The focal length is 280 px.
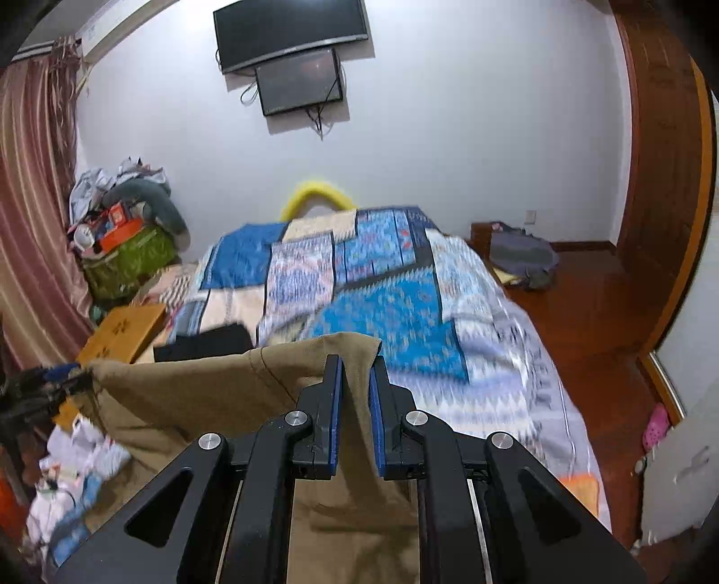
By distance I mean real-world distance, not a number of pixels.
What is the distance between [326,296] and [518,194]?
1.380 m

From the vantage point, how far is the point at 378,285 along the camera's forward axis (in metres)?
0.575

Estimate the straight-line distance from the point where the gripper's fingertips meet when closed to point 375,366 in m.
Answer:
0.022

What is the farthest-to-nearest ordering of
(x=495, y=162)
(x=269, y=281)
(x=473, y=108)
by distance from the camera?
1. (x=495, y=162)
2. (x=473, y=108)
3. (x=269, y=281)

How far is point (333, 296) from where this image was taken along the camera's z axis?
610mm

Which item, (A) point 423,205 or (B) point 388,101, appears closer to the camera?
(B) point 388,101

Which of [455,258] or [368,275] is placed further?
[368,275]

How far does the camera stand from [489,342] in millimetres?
383

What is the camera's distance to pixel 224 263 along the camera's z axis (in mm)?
696

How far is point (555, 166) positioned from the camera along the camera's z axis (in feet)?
3.860

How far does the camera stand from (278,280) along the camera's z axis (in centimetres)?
65.5

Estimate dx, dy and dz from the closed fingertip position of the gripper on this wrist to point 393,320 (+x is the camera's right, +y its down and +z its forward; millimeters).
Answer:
(67, -1, 316)

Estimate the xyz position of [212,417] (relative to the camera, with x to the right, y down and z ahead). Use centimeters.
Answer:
(-9.0, 7.6, 15.2)

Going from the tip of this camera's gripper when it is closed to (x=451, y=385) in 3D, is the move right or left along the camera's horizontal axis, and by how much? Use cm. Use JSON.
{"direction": "right", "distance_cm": 14.2}

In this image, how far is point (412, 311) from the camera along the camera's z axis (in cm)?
50.0

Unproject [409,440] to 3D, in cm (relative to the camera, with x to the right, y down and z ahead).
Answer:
(1.7, 4.2, 7.5)

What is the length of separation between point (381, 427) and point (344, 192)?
1.437m

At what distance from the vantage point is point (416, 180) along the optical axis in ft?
4.355

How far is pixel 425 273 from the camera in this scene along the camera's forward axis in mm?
528

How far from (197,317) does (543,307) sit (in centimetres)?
142.4

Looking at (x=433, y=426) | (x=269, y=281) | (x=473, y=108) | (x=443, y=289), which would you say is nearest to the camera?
(x=433, y=426)

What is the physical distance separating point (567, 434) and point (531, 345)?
16.0 centimetres

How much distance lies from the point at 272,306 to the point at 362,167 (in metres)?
0.992

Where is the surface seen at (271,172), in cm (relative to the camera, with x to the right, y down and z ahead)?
(-42.3, -66.8, 131.7)

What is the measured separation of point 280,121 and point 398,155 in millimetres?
621

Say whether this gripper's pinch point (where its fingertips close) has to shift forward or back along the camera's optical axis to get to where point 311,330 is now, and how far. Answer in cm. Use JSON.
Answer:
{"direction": "forward", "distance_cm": 28.6}

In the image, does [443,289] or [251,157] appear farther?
[251,157]
